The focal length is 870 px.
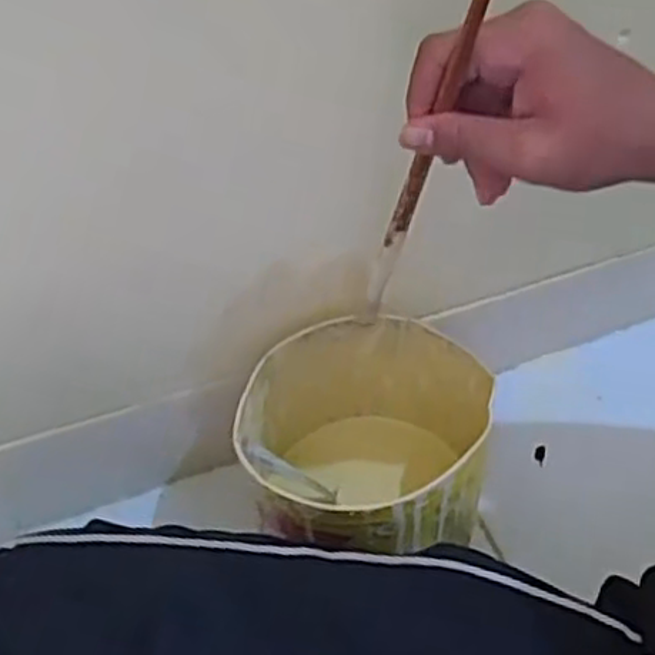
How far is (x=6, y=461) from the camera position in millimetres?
627

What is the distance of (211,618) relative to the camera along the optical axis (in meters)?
0.406

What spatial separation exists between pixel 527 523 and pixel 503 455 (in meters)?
0.052

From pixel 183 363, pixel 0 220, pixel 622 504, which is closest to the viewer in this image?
pixel 0 220

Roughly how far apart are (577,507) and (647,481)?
0.061 meters

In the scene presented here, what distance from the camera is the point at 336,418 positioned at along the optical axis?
26.78 inches

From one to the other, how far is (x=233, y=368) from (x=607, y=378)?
0.321 meters

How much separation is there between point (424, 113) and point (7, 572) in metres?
0.263

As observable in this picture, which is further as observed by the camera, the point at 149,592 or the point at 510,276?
the point at 510,276

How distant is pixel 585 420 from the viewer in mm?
702

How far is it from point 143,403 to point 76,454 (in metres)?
0.060

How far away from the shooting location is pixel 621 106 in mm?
360

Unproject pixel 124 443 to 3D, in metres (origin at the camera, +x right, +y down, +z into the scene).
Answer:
(-0.135, 0.075, 0.649)

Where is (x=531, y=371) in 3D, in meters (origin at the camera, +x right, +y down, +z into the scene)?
(0.174, 0.036, 0.732)

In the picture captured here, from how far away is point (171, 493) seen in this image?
694 mm

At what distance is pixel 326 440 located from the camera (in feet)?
2.148

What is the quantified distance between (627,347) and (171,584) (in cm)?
48.7

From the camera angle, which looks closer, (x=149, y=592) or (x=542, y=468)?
(x=149, y=592)

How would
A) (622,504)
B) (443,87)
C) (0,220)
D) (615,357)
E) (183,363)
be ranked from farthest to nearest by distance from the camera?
1. (615,357)
2. (622,504)
3. (183,363)
4. (0,220)
5. (443,87)

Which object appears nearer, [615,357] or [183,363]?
[183,363]

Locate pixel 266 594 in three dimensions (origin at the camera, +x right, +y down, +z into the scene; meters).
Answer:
(-0.024, 0.114, 0.416)

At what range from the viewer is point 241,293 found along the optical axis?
0.574 meters

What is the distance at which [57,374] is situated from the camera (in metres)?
0.593
